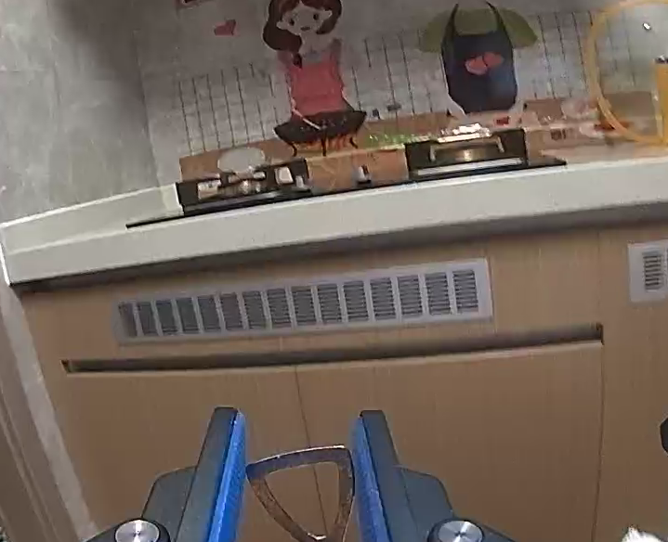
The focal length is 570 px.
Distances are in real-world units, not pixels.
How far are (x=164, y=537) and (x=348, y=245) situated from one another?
697 millimetres

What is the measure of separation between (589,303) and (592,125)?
1.996 feet

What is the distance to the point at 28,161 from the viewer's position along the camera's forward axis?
0.976 m

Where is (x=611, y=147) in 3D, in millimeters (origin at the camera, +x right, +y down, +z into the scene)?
(603, -268, 1118)

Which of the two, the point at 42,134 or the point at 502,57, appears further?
the point at 502,57

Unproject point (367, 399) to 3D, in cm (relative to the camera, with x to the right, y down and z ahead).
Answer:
(4.9, 18.6, 81.5)

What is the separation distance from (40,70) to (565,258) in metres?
1.033

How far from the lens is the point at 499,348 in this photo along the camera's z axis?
2.479ft

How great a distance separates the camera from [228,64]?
4.385ft

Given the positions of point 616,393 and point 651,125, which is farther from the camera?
point 651,125

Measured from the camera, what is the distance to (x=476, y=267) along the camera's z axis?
0.735 metres

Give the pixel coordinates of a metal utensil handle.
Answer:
[305,507]

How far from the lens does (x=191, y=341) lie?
0.864 m

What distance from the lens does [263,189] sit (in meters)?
1.025

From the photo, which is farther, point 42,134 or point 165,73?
point 165,73

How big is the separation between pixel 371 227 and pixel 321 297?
0.425ft

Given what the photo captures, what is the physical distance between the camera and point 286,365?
32.89 inches

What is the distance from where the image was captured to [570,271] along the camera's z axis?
70.6 centimetres
